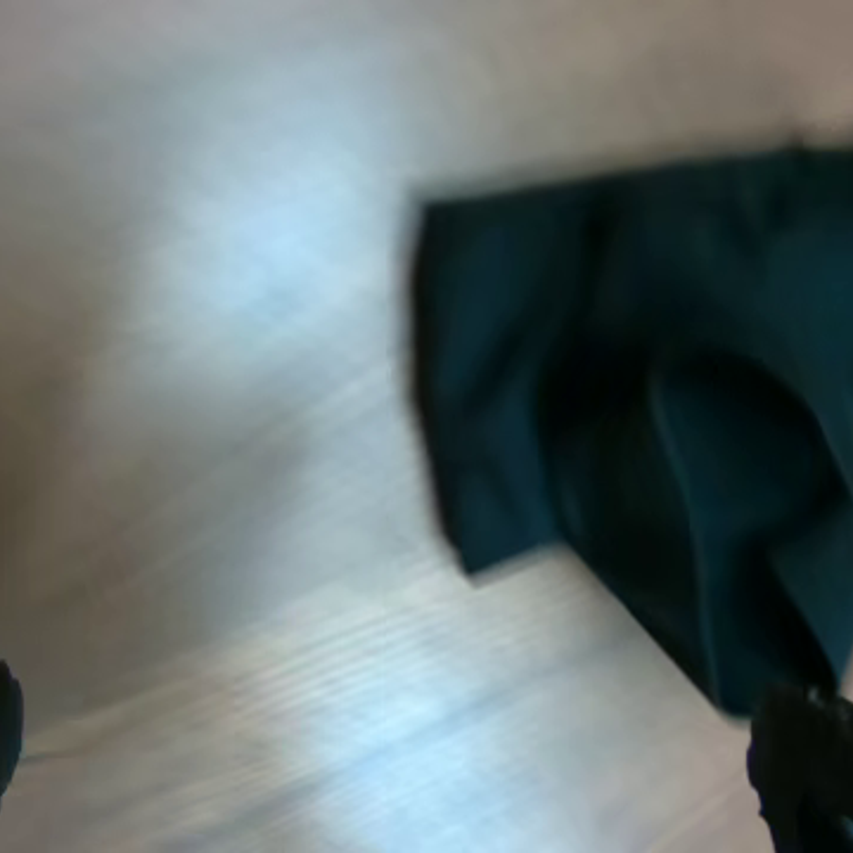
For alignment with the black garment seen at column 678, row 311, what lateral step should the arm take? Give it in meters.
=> Around 0.109 m right.
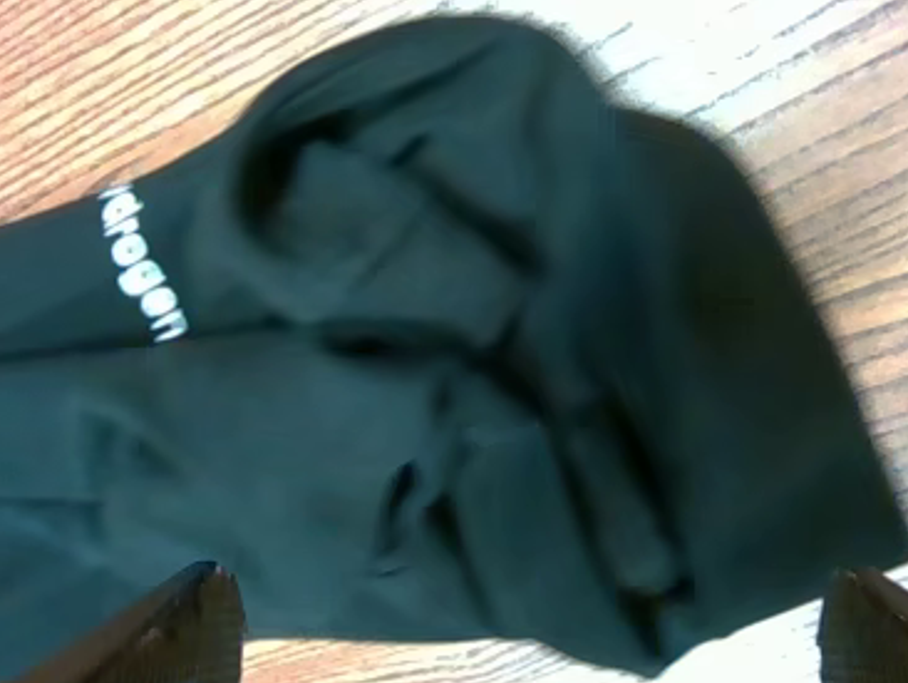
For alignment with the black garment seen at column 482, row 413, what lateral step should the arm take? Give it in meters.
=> Around 0.014 m left.
